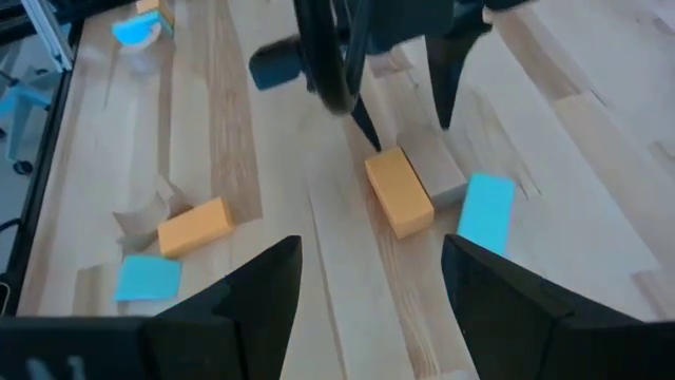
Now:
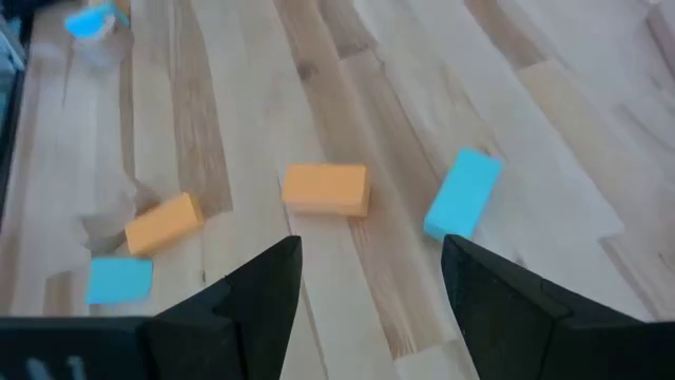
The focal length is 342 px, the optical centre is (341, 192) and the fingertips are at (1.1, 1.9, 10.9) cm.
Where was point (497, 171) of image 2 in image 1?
[513, 194]
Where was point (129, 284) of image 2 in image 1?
[157, 283]
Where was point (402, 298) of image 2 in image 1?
[428, 319]
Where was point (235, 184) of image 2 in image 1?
[266, 193]
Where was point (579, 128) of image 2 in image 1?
[613, 162]
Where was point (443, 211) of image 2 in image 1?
[468, 233]
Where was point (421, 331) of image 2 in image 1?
[445, 354]
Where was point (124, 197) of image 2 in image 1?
[159, 199]
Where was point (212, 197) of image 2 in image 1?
[243, 205]
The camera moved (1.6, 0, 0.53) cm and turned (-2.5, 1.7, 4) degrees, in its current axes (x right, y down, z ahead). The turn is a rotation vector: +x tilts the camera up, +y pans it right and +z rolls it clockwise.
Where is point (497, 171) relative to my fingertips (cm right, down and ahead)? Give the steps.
Same point in image 1: (513, 194)
Lens distortion: small
With the camera's turn undone = (513, 194) rotated by (2.5, -1.7, -4) degrees = (500, 168)
Disparity in x = 500 − 497 = 3 px, too small to triangulate
Estimated depth ≈ 22.7 cm
Right of the camera = (x − centre x) × depth / focal length = (497 − 341) × 22.7 / 342 = 10.4 cm
Down from the camera = (y − centre y) × depth / focal length = (171 − 192) × 22.7 / 342 = -1.4 cm
From the fingertips = (right, down, depth) − fingertips = (10.4, -1.4, 22.7) − (1.1, 1.9, 10.9) = (9.3, -3.3, 11.8) cm
Between the fingers? no
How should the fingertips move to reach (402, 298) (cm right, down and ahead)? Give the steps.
Same point in image 1: (428, 319)
Lens distortion: small
With the camera's turn undone = (428, 319) rotated by (2.5, -1.7, -4) degrees = (424, 296)
Disparity in x = 424 − 402 = 22 px
Pixels from centre = 424 − 341 = 83 px
Depth = (focal length × move right − pixels from centre × move ahead) / disparity = (342 × 1.6 − 83 × 0.53) / 22 = (547.2 − 43.99) / 22 = 503.21 / 22 = 22.9 cm
Right of the camera = (x − centre x) × depth / focal length = (402 − 341) × 22.9 / 342 = 4.1 cm
Down from the camera = (y − centre y) × depth / focal length = (298 − 192) × 22.9 / 342 = 7.1 cm
From the fingertips = (right, down, depth) − fingertips = (4.1, 7.1, 22.9) − (1.1, 1.9, 10.9) = (3.0, 5.2, 12.0) cm
Between the fingers? no
